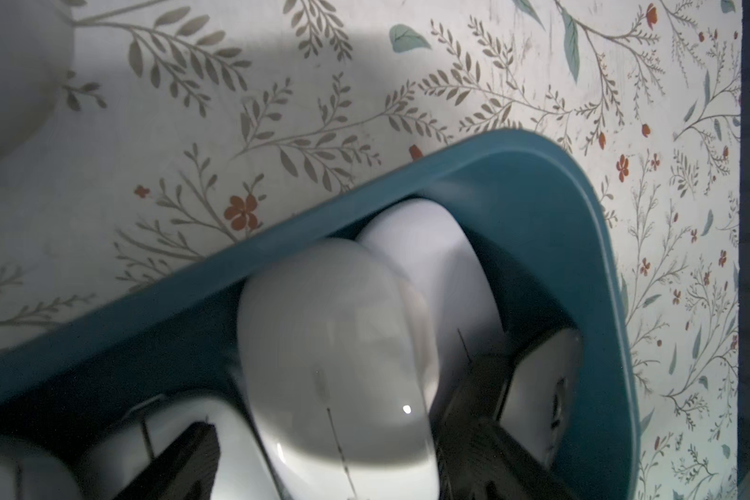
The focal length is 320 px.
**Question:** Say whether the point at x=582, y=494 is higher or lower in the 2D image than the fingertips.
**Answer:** The point at x=582, y=494 is lower in the 2D image.

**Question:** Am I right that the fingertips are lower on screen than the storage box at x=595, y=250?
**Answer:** Yep.

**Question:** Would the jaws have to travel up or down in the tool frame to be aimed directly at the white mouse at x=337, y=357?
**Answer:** It's up.

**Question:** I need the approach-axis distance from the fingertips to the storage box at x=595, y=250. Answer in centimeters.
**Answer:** Still 3.4 cm.

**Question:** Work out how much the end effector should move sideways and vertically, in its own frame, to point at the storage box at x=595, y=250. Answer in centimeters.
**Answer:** You'd move 8.7 cm right and 4.2 cm up.

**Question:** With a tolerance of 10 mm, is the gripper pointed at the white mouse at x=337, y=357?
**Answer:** Nope

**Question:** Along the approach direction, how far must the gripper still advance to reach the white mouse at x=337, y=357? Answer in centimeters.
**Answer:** Close to 0.8 cm.

